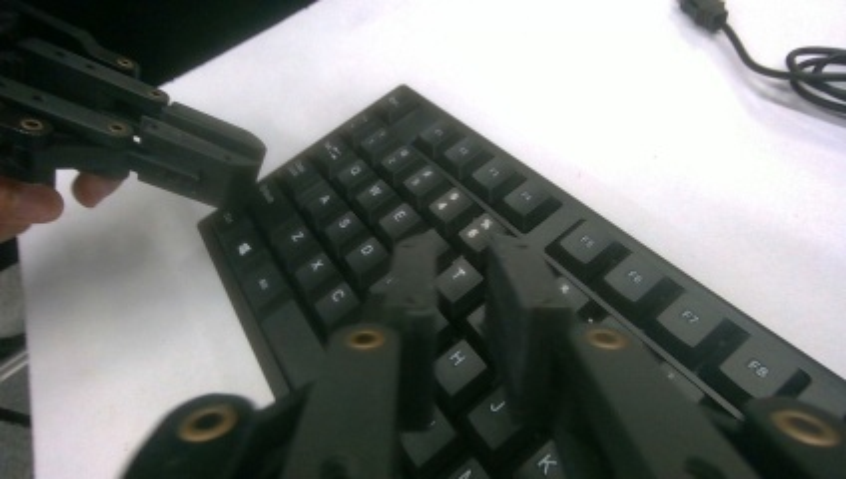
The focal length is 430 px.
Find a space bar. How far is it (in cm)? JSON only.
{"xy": [292, 338], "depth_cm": 15.5}
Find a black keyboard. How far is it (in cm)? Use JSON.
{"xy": [404, 174], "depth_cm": 18.6}
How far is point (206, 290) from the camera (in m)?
0.20
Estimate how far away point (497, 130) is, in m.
0.22
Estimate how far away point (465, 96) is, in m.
0.24
